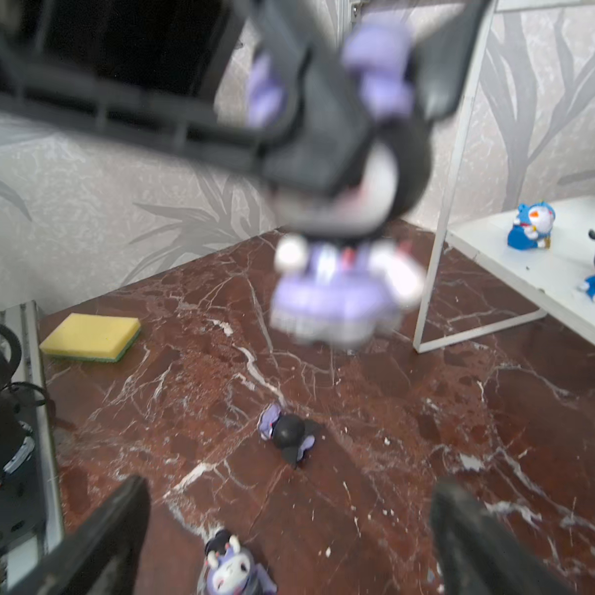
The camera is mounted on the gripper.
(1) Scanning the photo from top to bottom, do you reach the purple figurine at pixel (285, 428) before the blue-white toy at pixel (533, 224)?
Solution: no
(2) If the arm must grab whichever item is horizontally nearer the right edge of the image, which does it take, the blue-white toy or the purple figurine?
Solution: the blue-white toy
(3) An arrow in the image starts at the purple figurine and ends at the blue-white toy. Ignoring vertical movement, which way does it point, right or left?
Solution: right
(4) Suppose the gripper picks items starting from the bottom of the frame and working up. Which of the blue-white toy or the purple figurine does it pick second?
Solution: the blue-white toy
